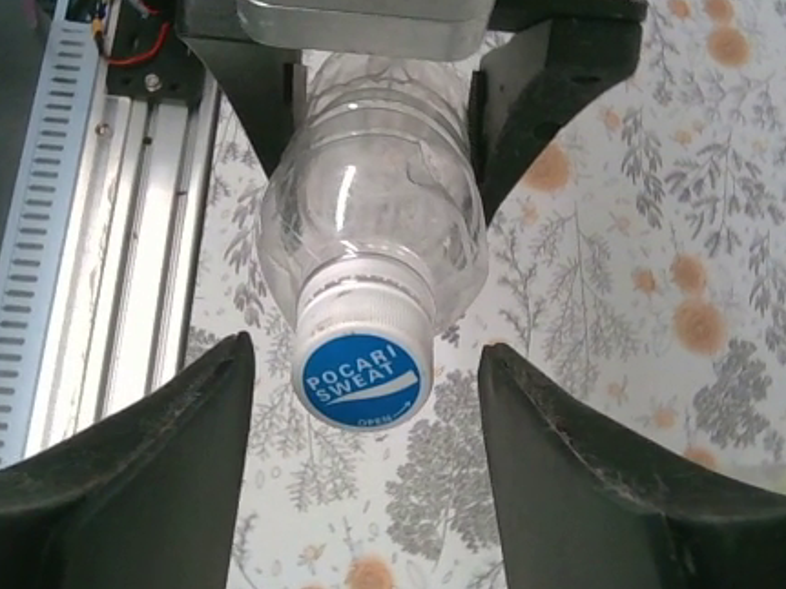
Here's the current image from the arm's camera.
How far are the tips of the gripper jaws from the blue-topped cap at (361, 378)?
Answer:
My estimate: 5 mm.
